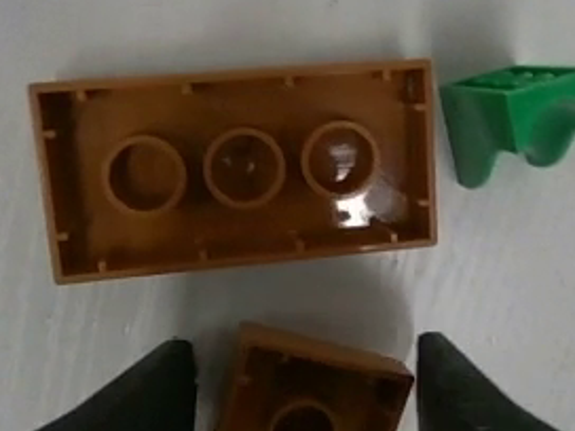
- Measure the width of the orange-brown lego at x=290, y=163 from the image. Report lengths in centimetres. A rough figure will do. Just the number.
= 3
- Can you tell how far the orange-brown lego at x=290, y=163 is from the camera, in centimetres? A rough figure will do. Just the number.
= 14
